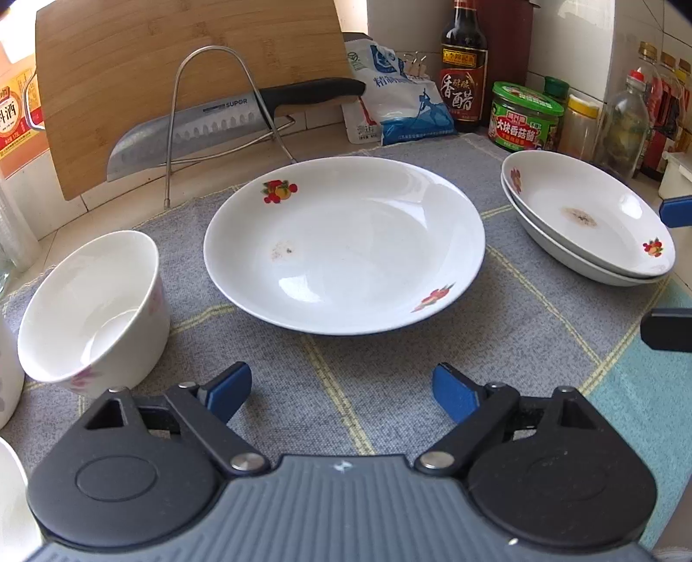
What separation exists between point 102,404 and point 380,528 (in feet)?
0.289

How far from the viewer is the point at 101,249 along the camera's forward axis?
17.2 centimetres

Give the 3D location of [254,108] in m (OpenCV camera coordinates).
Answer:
(-0.092, -0.190, 0.290)

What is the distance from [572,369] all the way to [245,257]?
0.223 meters

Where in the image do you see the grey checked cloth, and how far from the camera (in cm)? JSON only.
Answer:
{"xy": [389, 389], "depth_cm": 15.6}

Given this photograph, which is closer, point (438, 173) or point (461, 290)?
point (461, 290)

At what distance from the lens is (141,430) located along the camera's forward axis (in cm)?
6.5

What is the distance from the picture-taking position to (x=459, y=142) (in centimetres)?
36.8

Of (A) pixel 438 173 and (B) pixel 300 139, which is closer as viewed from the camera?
(A) pixel 438 173

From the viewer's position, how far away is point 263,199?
0.805 ft

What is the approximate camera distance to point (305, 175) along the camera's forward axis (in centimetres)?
26.1

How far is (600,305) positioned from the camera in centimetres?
18.1

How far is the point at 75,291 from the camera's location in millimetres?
165

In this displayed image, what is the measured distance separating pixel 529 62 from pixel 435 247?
463mm

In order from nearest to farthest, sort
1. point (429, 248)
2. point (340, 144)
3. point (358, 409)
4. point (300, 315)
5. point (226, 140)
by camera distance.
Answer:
point (358, 409), point (300, 315), point (429, 248), point (226, 140), point (340, 144)

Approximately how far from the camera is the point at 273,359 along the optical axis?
0.171 metres

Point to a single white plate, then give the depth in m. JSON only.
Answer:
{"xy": [346, 247], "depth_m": 0.226}

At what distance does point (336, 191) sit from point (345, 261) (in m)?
0.079

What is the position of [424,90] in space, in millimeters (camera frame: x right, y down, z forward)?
(106, -260, 352)
